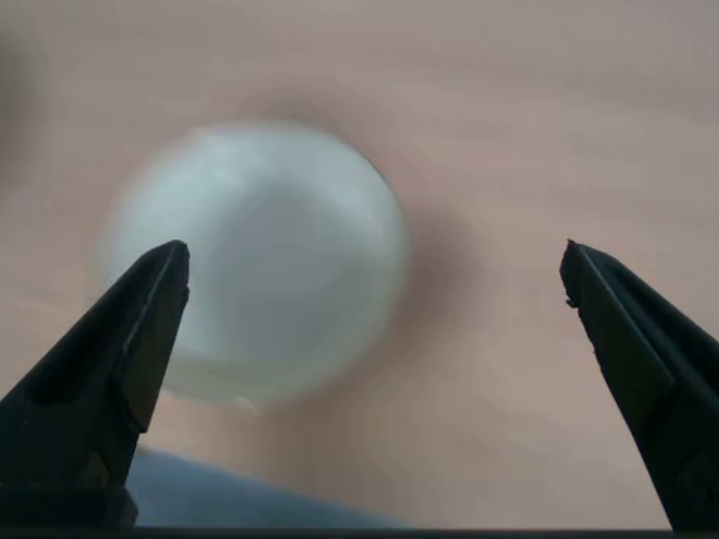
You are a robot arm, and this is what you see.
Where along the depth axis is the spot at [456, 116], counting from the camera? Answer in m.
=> 0.309 m
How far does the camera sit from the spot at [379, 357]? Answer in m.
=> 0.232 m
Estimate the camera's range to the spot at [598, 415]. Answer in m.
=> 0.215 m
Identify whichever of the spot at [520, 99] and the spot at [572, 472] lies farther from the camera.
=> The spot at [520, 99]
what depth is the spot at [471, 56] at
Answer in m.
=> 0.338 m
